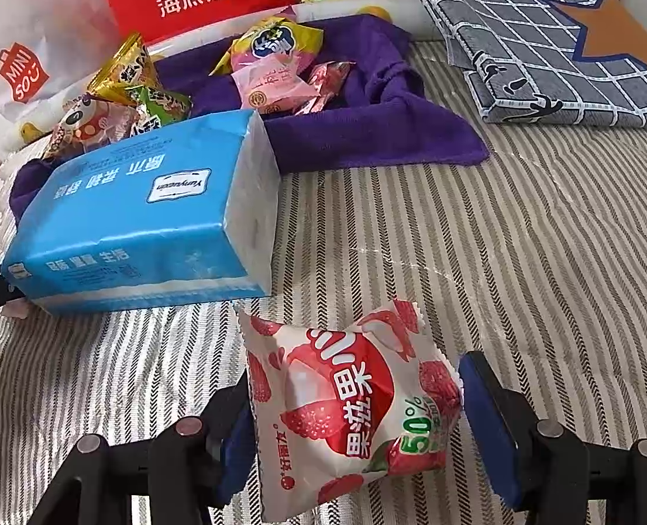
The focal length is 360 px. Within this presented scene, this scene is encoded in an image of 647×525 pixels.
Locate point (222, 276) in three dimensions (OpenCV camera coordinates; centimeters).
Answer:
(-4.3, 0.6, 14.8)

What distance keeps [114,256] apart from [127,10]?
0.41 metres

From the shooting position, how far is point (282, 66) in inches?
8.56

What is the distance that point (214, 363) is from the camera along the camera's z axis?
0.15 m

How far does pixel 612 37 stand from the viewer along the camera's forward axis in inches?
8.82

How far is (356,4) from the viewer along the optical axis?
1.000 ft

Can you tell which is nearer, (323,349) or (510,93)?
(323,349)

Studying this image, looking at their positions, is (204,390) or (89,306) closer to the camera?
(204,390)

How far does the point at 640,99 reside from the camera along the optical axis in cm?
19.5

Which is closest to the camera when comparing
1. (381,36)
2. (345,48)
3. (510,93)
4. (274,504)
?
(274,504)

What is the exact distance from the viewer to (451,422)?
101mm

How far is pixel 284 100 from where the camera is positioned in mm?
217

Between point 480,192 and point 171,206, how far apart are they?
0.16 m

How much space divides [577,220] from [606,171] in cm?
6.2

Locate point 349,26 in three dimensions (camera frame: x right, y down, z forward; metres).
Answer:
(0.018, -0.232, 0.300)

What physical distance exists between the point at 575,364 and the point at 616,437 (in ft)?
0.13

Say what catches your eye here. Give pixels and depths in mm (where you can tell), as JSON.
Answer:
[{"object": "folded grey checked cloth", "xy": [531, 37], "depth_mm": 237}, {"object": "white plastic bag", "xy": [16, 42]}, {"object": "puffed lychee snack bag", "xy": [354, 404], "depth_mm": 88}]

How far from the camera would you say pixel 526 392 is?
121mm
